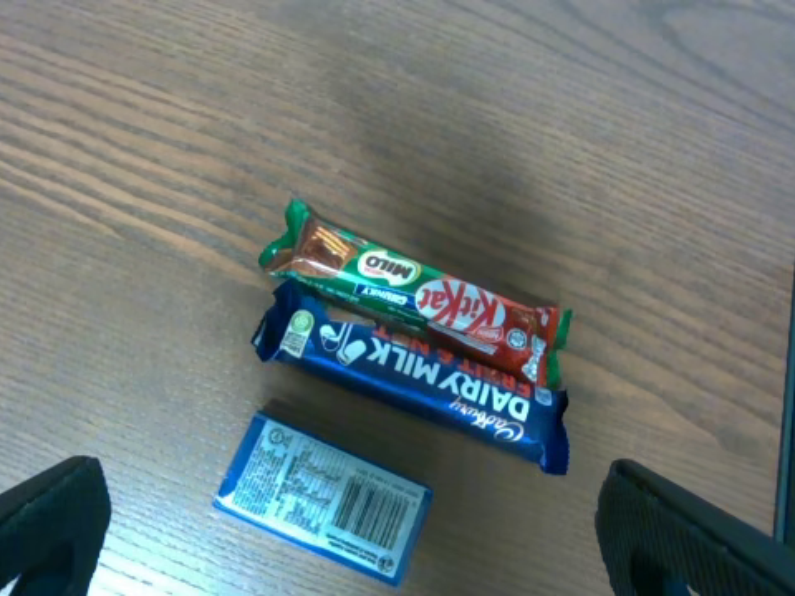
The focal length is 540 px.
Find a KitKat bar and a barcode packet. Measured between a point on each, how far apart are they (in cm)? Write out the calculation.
KitKat bar: pixel (507, 333), depth ≈ 23.3 cm
Barcode packet: pixel (313, 494), depth ≈ 20.2 cm
Gap in the image plane ≈ 10.1 cm
Depth gap = 23.3 − 20.2 = 3.1 cm
Straight-line distance = √(gap in the image plane² + depth gap²) = √(10.1² + 3.1²) = 10.6 cm
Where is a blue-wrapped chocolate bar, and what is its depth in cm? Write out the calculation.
Pixel: (383, 363)
Opposite edges: (266, 315), (564, 433)
Size in the image = √((564 − 266)² + (433 − 315)²) = 321 px
Actual size ≈ 13.7 cm
Depth = focal length × actual size / size in the image = 540 × 13.7 / 321 = 23.0 cm
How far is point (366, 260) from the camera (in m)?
0.235
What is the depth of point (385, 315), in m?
0.236
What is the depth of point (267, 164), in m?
0.264
